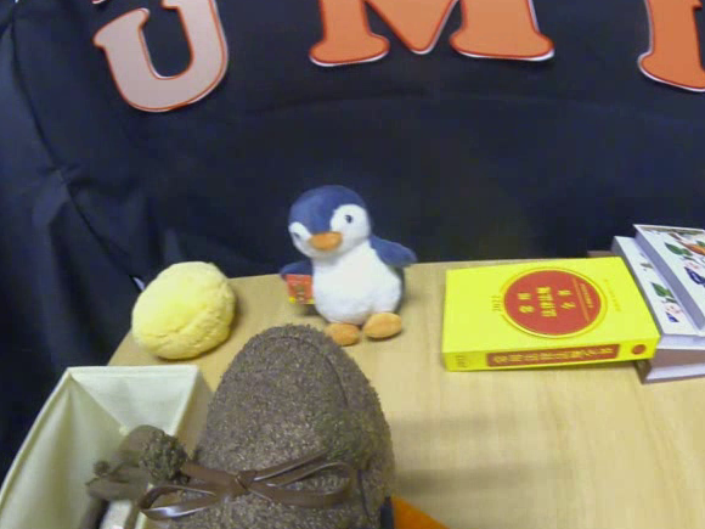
Checking the point at (300, 480) against the point at (483, 152), the farther from the camera turns out to be the point at (483, 152).
The z-distance from the camera to the point at (77, 497) is 0.292 meters.
From the lens, the point at (190, 93) is about 0.651 meters away.
Between the point at (439, 338) and the point at (308, 446), the one closer to the camera is the point at (308, 446).
